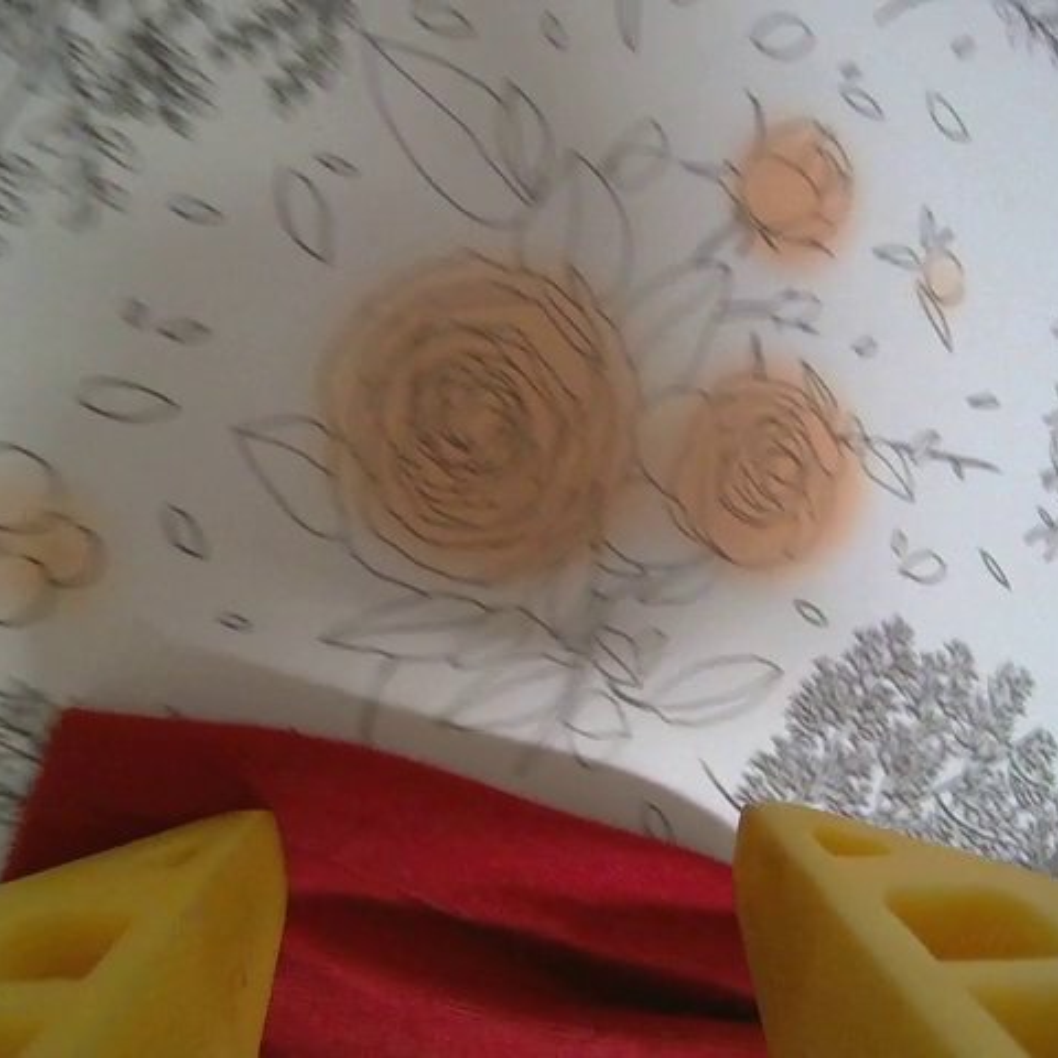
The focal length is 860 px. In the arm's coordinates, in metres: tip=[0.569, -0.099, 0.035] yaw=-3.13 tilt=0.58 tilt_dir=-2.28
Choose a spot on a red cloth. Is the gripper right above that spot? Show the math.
Red cloth: at (472, 920)
Spot straight below the gripper: (474, 814)
Offset right in the picture: about 0.000 m
Offset up in the picture: about -0.014 m
Picture right, in the arm's axes = (cos(yaw), sin(yaw)) = (cos(-3.13), sin(-3.13)) = (-1.000, -0.012)
Picture up, in the arm's axes = (-sin(yaw), cos(yaw)) = (0.012, -1.000)
Move = offset right * picture right + offset up * picture up = 0.000 * (-1.000, -0.012) + (-0.014) * (0.012, -1.000) = (0.000, 0.014) m
New position = tip + move = (0.569, -0.099) + (0.000, 0.014) = (0.569, -0.085) m
Length of the move = sqrt(0.000^2 + 0.014^2) = 0.014 m
Lined up (within 0.02 m)? 0.014 < 0.02, so yes
